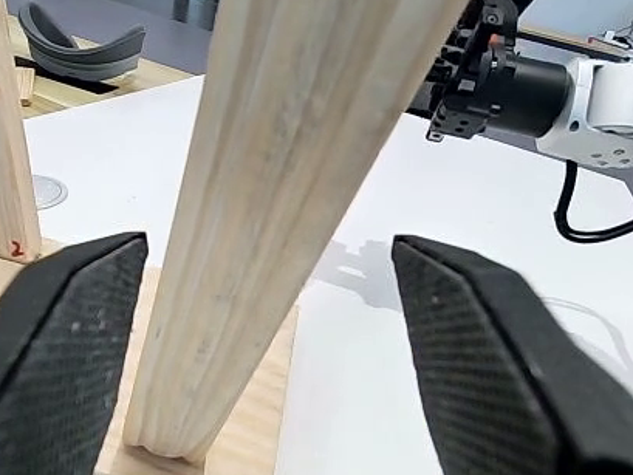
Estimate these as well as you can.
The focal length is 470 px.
### How far is pixel (x=287, y=262) from me, looking through this camera?
(A) 6.1 centimeters
(B) 1.8 centimeters
(C) 11.3 centimeters
(D) 3.3 centimeters
(C) 11.3 centimeters

### Estimate how far from the lens pixel (x=463, y=113) is.
(A) 50.3 centimeters
(B) 32.2 centimeters
(B) 32.2 centimeters

### What depth would a depth sensor at the camera report for pixel (x=191, y=259)?
(A) 2.6 centimeters
(B) 5.5 centimeters
(C) 25.1 centimeters
(D) 11.7 centimeters
(D) 11.7 centimeters

### Estimate the camera's range to pixel (x=37, y=369).
(A) 5.7 centimeters
(B) 8.6 centimeters
(C) 13.1 centimeters
(A) 5.7 centimeters

### Straight-line distance, pixel (x=520, y=73) to pixel (x=37, y=369)?
(A) 56.7 centimeters
(B) 18.7 centimeters
(C) 10.7 centimeters
(D) 32.6 centimeters
(D) 32.6 centimeters

### Kindly provide the distance between pixel (x=463, y=113) and pixel (x=254, y=123).
(A) 18.0 centimeters
(B) 12.3 centimeters
(C) 26.1 centimeters
(D) 38.0 centimeters
(C) 26.1 centimeters

### If you stretched a string from pixel (x=191, y=259) straight to pixel (x=287, y=262), how long would it be?
(A) 4.3 centimeters
(B) 2.5 centimeters
(C) 7.3 centimeters
(B) 2.5 centimeters

### Tell which is farther away: pixel (x=520, y=73) or pixel (x=119, y=42).
(A) pixel (x=119, y=42)
(B) pixel (x=520, y=73)
(A) pixel (x=119, y=42)

